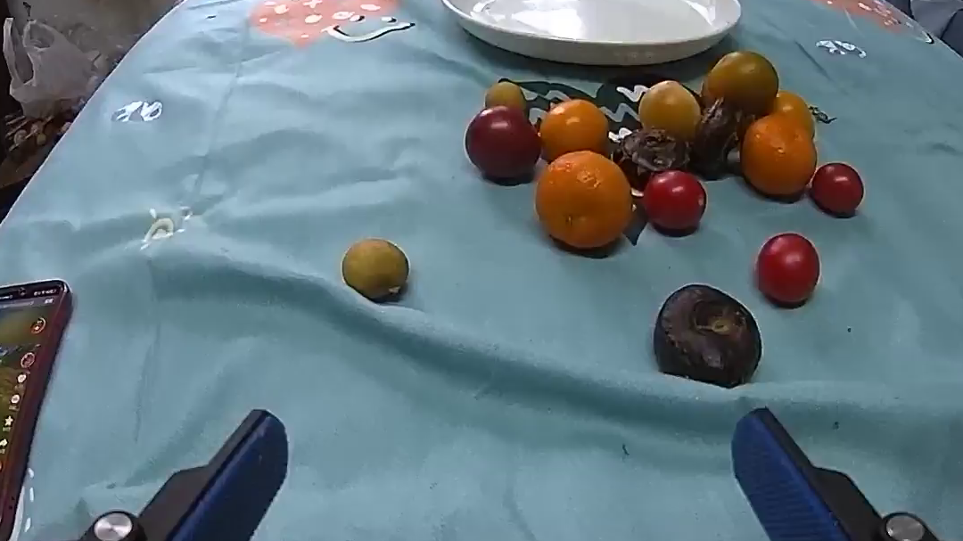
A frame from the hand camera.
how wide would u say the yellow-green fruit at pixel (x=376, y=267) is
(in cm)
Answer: Around 2.9 centimetres.
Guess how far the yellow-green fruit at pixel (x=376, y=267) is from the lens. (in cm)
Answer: Around 23.1 centimetres.
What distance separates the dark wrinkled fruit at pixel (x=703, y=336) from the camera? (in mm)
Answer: Around 197 millimetres.
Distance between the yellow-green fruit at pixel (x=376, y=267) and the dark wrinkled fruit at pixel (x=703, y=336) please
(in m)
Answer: Around 0.137 metres.
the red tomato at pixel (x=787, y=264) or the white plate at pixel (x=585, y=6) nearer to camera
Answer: The red tomato.
